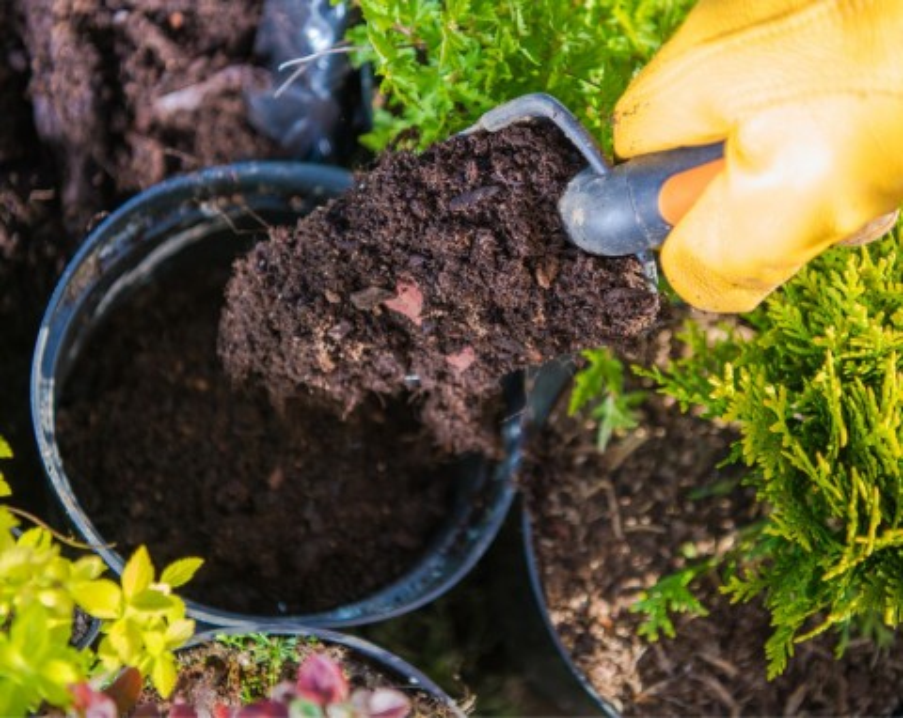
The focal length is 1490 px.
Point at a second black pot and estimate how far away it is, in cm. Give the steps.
Position in the image: (217, 237)
Edge pixels: (104, 222), (458, 579)
Span in the image = √((458 - 104)² + (579 - 222)²) = 503 px
Physical span ≈ 20.4 cm
Depth = focal length · physical span / span in the image = 1490 · 20.4 / 503 = 60.4 cm
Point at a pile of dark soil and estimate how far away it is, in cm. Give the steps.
Position in the image: (431, 286)
Edge pixels: (221, 339), (634, 260)
Span in the image = √((634 - 221)² + (339 - 260)²) = 420 px
Physical span ≈ 15.0 cm
Depth = focal length · physical span / span in the image = 1490 · 15.0 / 420 = 53.2 cm
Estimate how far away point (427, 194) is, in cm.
51.4
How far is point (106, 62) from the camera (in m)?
0.660
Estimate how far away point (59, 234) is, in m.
0.664
